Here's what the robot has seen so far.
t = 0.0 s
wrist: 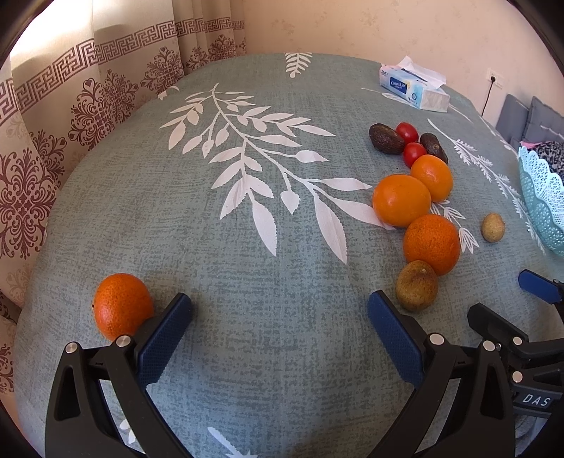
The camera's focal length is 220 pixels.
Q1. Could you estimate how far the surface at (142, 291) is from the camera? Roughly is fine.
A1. Estimated at 92 millimetres.

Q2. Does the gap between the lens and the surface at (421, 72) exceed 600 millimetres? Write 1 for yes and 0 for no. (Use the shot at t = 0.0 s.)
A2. 0

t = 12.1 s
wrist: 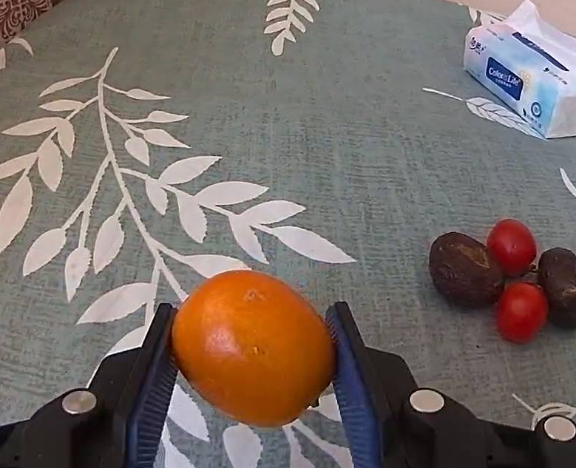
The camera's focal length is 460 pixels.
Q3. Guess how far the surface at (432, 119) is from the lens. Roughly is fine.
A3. Around 319 millimetres.

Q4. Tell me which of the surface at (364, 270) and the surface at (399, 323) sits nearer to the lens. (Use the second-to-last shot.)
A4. The surface at (399, 323) is in front.

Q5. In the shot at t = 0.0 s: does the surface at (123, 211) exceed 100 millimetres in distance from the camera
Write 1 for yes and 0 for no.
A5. 1

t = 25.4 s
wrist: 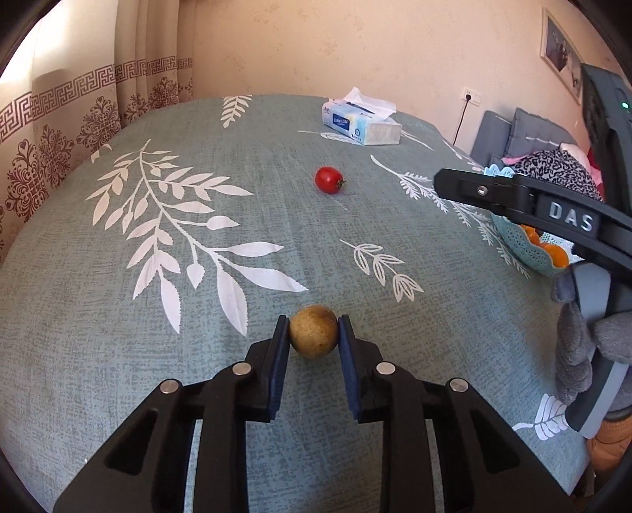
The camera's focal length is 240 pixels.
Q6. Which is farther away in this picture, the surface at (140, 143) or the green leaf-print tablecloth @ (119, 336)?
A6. Looks like the surface at (140, 143).

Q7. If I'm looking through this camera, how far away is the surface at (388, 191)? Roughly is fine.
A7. I'd estimate 269 millimetres.

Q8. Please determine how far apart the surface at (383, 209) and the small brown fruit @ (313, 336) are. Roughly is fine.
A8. Close to 179 millimetres.

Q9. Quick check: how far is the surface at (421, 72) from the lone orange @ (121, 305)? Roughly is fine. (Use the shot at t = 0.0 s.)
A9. Roughly 530 millimetres.

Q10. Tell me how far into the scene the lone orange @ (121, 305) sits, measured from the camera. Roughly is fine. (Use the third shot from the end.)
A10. Around 79 millimetres.

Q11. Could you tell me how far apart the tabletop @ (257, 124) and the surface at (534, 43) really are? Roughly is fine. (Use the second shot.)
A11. Close to 275 millimetres.

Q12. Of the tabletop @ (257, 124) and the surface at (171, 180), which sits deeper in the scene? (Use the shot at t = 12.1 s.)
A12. The tabletop @ (257, 124) is further.

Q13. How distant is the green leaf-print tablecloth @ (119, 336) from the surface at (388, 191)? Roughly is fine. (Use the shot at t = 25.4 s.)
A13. Just about 294 millimetres.

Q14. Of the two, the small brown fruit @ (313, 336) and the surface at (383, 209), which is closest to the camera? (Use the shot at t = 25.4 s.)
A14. Looks like the small brown fruit @ (313, 336).

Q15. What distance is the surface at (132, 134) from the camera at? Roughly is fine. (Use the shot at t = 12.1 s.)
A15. I'd estimate 269 millimetres.

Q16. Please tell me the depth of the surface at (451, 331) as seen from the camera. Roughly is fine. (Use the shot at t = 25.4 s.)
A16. About 149 millimetres from the camera.

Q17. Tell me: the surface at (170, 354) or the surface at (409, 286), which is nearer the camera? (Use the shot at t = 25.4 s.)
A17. Closer: the surface at (170, 354)

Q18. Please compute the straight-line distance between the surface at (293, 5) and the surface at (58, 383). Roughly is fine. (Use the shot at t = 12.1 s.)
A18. ~414 millimetres

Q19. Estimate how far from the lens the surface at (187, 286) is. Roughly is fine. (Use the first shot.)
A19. Roughly 117 millimetres from the viewpoint.

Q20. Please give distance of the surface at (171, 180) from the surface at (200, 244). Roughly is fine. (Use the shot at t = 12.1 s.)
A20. Roughly 49 millimetres in a straight line.

